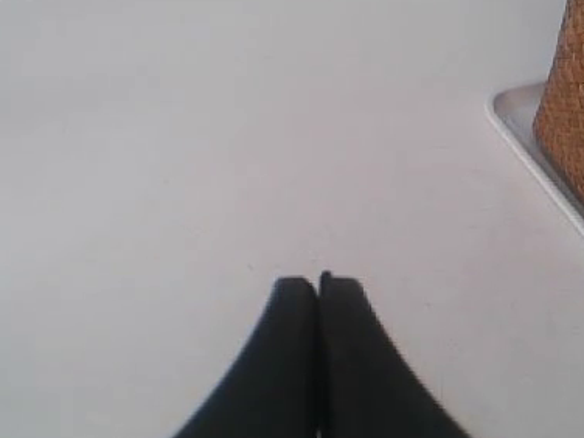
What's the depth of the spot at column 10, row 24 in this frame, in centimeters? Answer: 63.6
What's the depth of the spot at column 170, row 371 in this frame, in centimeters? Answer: 40.7
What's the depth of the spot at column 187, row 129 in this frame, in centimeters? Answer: 54.6
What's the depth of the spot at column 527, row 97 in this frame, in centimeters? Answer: 57.7
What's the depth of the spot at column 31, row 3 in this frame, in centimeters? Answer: 66.2
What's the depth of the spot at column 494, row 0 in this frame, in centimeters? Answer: 69.4
